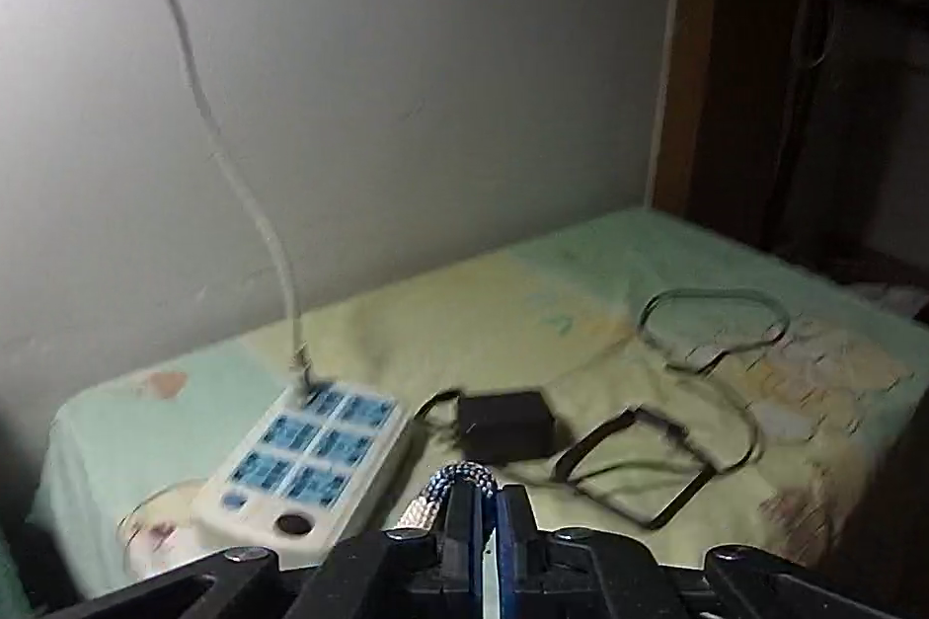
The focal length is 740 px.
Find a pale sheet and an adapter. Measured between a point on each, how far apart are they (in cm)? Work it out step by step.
Pale sheet: at (592, 349), depth ≈ 67.0 cm
Adapter: at (503, 424), depth ≈ 51.3 cm
Difference across the image ≈ 9.5 cm
Depth difference = 67.0 - 51.3 = 15.7 cm
Total distance = sqrt(difference across the image^2 + depth difference^2) = sqrt(9.5^2 + 15.7^2) = 18.4 cm
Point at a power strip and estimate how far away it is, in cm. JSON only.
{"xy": [306, 458], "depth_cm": 46.2}
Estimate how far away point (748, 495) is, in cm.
49.4
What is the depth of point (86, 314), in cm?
55.4
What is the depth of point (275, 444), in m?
0.471
